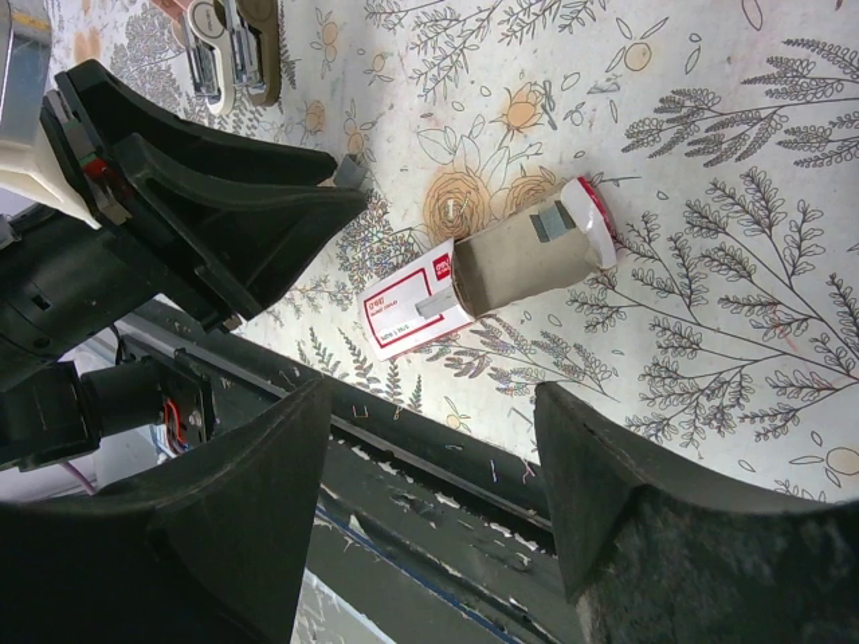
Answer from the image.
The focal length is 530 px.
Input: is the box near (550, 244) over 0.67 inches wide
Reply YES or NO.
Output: YES
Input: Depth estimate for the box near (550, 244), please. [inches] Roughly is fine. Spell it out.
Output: eight inches
